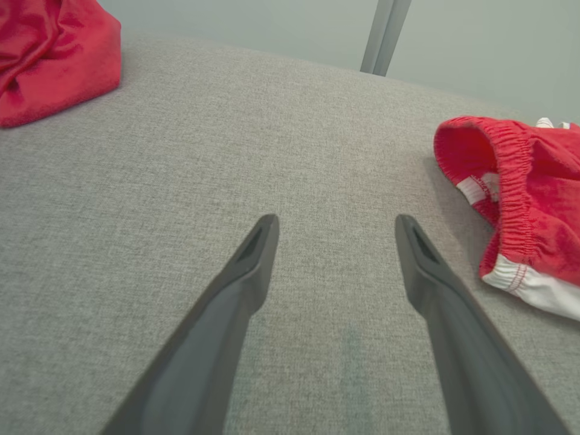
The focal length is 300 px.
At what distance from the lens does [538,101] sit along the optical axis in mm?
687

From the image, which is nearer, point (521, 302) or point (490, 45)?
point (521, 302)

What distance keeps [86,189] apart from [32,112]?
0.276ft

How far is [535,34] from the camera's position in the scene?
580 millimetres

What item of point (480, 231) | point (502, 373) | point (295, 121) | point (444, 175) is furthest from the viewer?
point (295, 121)

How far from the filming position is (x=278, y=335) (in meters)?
0.14

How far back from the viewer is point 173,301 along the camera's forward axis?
14.7 centimetres

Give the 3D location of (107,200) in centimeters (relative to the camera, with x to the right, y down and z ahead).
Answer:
(-10.3, -1.0, 17.8)

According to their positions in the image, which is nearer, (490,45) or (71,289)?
(71,289)

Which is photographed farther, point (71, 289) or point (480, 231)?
point (480, 231)

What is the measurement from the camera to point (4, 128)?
0.682ft

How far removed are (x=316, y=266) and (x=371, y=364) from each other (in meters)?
0.06

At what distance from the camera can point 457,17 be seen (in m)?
0.58

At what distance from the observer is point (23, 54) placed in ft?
0.70

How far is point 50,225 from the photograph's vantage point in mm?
165

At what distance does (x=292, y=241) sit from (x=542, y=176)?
0.16 meters

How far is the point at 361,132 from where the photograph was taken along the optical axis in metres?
0.25

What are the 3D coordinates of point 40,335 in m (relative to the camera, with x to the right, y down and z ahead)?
(-0.105, 0.050, 0.134)

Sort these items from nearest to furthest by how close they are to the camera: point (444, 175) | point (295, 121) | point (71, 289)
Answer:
point (71, 289) → point (444, 175) → point (295, 121)

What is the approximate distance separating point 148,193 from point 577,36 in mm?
944

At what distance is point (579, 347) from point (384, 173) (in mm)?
162

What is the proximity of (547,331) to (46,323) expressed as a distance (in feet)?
0.83

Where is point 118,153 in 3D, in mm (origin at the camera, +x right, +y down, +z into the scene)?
(-111, -42, 202)
